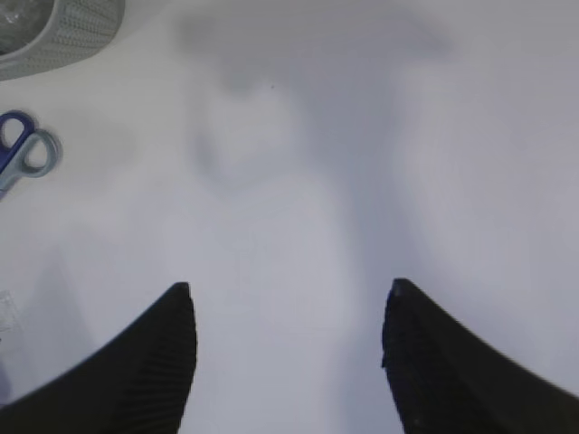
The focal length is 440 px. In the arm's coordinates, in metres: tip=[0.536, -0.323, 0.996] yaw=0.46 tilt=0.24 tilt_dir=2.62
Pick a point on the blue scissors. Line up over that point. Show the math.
Blue scissors: at (23, 154)
Going straight down, the gripper lands at: (318, 171)
Gap right in the image ≈ -0.217 m
Gap up in the image ≈ 0.009 m
Image right, in the arm's axes = (cos(yaw), sin(yaw)) = (cos(0.46), sin(0.46)) = (0.896, 0.444)
Image up, in the arm's axes = (-sin(yaw), cos(yaw)) = (-0.444, 0.896)
Move = gap right × image right + gap up × image up = -0.217 × (0.896, 0.444) + 0.009 × (-0.444, 0.896) = (-0.198, -0.088) m
Goal = tip + move = (0.536, -0.323) + (-0.198, -0.088) = (0.338, -0.411) m
Distance to move = √((-0.198)² + (-0.088)²) = 0.217 m
Lined up before the move (within 0.02 m)? 0.217 ≥ 0.02, so no
